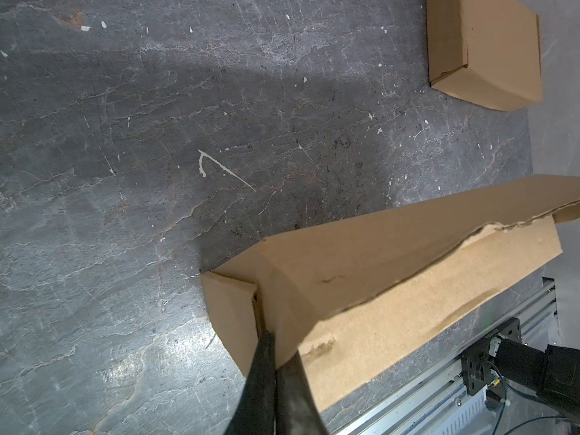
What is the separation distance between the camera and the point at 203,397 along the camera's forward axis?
9.50 inches

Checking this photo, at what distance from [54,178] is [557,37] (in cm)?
95.1

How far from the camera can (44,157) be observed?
17.8 centimetres

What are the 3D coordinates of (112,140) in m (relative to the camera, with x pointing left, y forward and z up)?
(0.153, 0.199, 0.061)

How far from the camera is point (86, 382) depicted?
0.196 m

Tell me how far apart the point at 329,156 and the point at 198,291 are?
0.211m

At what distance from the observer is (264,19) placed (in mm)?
266

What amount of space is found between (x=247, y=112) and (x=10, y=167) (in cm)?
19.8

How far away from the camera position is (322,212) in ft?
1.010

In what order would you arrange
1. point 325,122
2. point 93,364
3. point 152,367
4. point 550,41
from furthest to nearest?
point 550,41, point 325,122, point 152,367, point 93,364

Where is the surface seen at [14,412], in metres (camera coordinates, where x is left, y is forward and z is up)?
(0.202, 0.175, -0.133)

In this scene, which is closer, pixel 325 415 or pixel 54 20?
pixel 54 20

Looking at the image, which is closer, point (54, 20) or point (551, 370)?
point (54, 20)

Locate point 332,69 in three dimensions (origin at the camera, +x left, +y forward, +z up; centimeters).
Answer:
(-5.4, 31.3, 17.9)

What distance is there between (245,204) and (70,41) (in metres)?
0.193

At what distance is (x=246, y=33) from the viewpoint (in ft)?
0.839

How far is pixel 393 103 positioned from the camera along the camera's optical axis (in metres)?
0.369

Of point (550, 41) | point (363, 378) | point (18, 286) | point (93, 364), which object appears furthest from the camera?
point (550, 41)

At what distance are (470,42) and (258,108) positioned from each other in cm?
35.0

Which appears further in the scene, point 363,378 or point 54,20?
point 54,20

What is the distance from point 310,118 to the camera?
11.72 inches

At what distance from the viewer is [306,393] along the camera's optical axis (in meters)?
0.066

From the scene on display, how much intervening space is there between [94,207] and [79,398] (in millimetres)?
144
